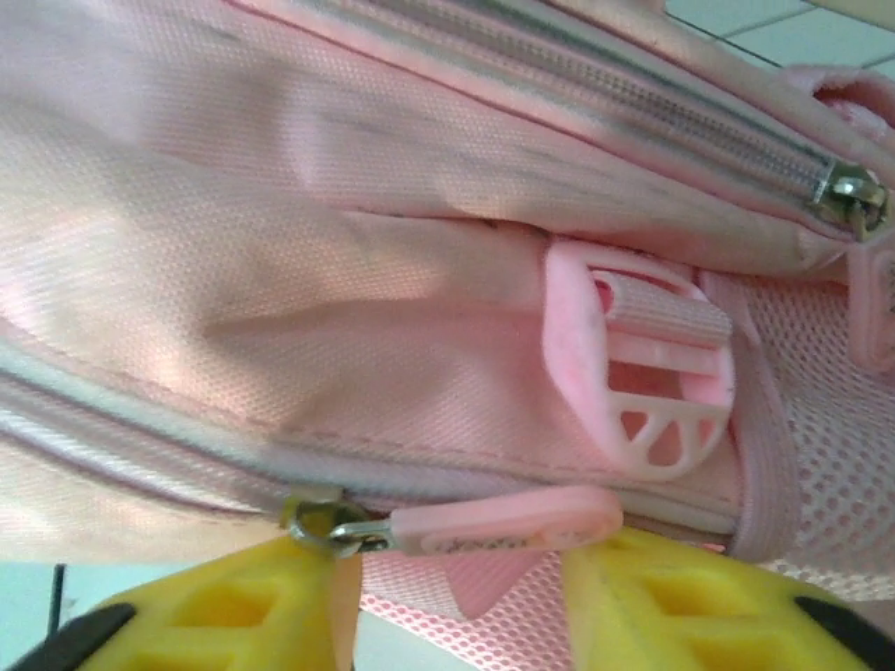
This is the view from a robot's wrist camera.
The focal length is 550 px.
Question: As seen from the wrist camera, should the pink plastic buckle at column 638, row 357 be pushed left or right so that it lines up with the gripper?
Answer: Left

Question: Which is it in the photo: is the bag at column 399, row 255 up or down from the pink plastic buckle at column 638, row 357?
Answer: Up

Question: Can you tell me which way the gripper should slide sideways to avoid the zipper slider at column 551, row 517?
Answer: Left

